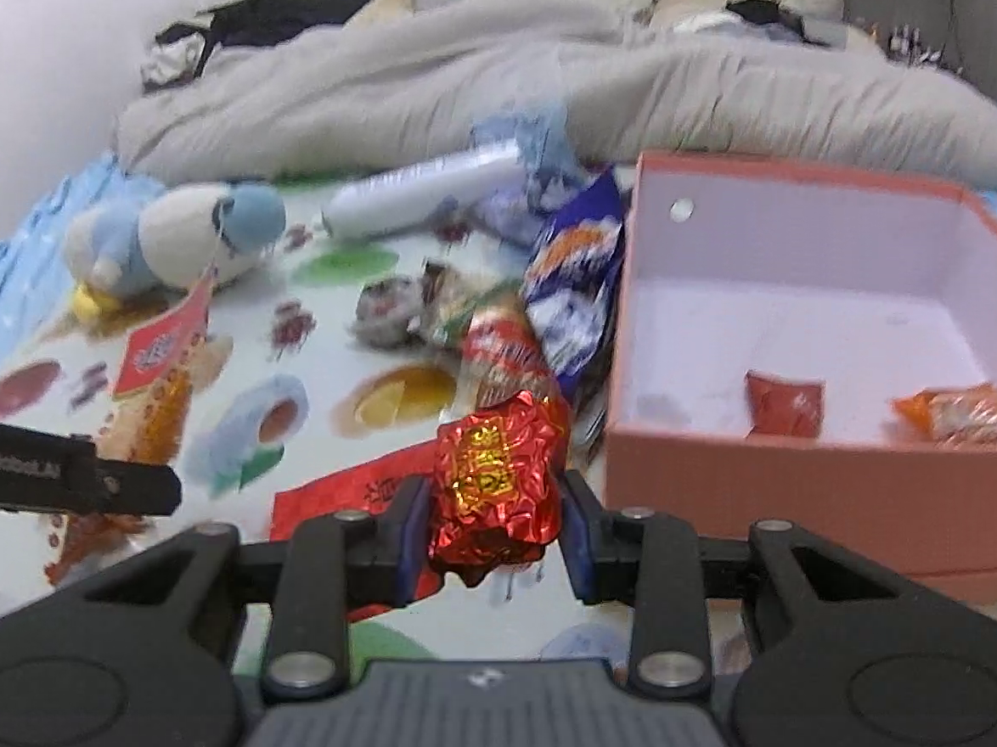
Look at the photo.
A person faces the camera. To push the plush penguin toward the white tube, which way should they slide it, their left or right? Answer in JSON.
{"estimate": "left"}
To push the pink box located at (876,285) off the nearer of the photo's left and right edges, which side of it do I poke, left or right? Answer in JSON.
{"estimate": "left"}
Suppose the white tube leans over sideways onto the plush penguin. Which side of the white tube should be propped, left or right, camera's view? Answer in JSON.
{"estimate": "left"}
